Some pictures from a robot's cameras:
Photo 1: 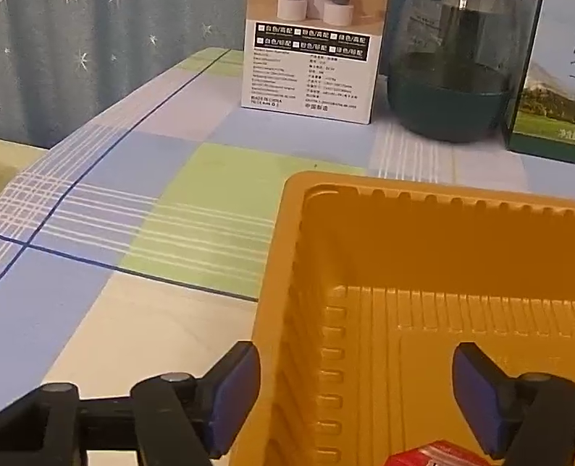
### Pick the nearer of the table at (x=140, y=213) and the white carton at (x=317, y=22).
table

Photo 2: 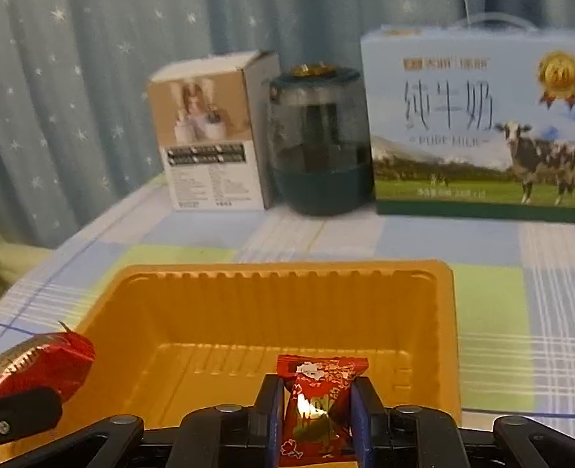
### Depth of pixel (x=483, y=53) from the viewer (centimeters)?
41.8

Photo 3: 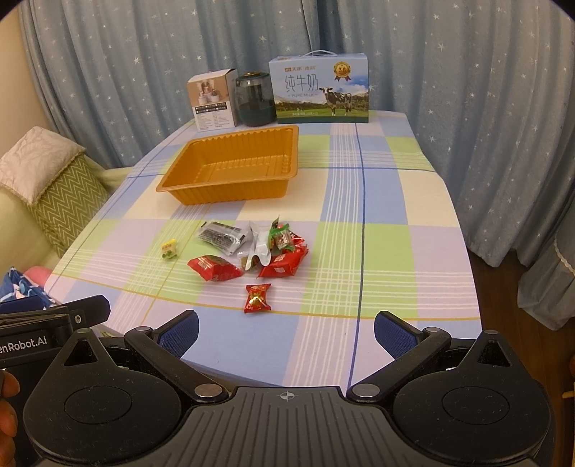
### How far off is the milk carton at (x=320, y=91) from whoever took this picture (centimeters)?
65.7

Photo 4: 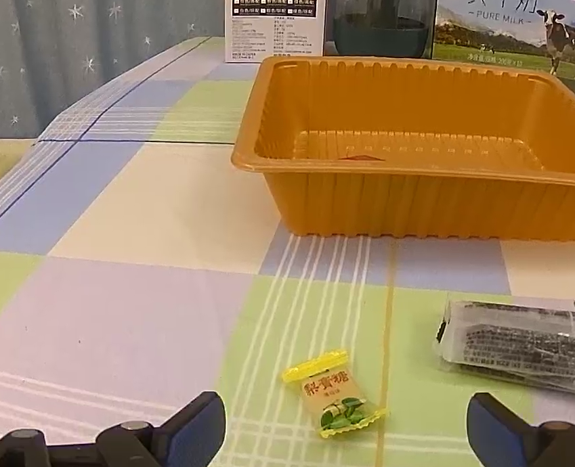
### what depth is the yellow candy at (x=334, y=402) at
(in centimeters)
19.9

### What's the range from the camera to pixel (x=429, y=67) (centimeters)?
41.6

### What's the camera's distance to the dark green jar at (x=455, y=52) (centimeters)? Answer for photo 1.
45.1

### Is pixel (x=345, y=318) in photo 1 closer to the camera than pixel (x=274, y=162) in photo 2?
Yes

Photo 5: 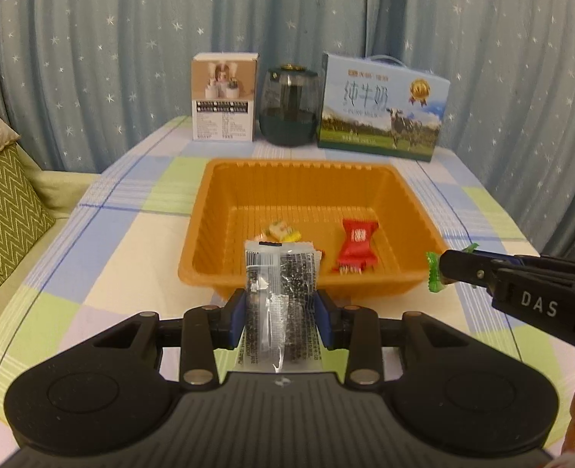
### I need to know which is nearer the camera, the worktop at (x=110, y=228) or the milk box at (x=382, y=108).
worktop

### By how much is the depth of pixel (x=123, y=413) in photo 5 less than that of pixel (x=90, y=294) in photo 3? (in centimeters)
34.0

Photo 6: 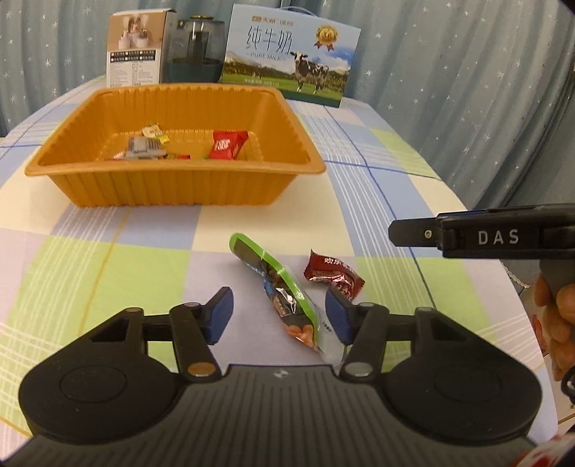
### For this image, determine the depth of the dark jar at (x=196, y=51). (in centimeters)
43.9

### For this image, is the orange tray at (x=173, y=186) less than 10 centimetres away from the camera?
No

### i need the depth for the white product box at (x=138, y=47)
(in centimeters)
40.9

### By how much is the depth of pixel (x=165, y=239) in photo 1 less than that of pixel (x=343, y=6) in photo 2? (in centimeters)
33.5

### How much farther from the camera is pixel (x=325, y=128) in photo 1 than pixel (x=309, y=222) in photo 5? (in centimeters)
12.8

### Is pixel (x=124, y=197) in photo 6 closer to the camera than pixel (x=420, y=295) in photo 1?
Yes

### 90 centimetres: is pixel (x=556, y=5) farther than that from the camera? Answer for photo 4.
No

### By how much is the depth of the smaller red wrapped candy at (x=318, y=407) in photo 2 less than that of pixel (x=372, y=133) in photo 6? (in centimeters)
36.5

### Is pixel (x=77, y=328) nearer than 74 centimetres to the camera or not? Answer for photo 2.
Yes

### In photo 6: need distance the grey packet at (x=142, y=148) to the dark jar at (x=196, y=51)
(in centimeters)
34.4

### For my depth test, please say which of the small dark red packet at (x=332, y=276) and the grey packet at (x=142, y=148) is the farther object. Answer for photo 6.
grey packet

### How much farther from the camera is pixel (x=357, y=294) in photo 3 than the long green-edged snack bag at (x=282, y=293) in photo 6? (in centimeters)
17.4

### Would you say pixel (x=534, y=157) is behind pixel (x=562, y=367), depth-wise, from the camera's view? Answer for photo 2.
Yes

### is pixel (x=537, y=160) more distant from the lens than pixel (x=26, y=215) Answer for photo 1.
Yes

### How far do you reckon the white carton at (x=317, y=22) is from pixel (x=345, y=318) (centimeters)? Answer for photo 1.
29.6

